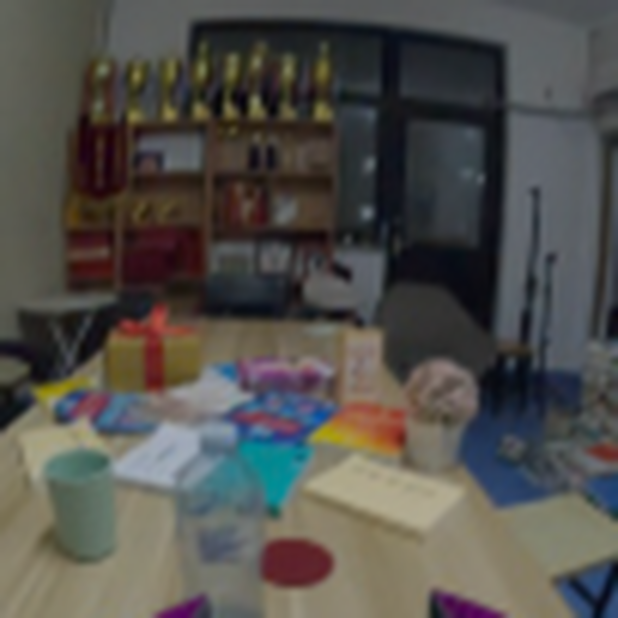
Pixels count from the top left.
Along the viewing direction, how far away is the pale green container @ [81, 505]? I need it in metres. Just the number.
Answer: 0.49
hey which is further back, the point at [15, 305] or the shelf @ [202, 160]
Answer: shelf @ [202, 160]
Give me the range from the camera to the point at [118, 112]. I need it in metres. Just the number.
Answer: 3.37
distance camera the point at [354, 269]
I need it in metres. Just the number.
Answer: 3.73
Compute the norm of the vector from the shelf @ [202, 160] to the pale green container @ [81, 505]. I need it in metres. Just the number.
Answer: 3.17
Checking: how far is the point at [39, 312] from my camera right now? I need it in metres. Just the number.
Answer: 2.74
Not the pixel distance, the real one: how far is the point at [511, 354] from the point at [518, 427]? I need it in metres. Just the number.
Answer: 0.62
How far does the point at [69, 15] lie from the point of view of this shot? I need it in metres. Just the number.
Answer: 2.86
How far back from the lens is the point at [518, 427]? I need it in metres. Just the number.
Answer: 3.13
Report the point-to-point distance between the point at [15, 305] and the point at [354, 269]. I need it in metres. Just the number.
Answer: 2.26
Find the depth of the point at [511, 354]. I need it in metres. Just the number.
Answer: 3.56
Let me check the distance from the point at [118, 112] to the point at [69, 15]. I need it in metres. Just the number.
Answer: 0.85
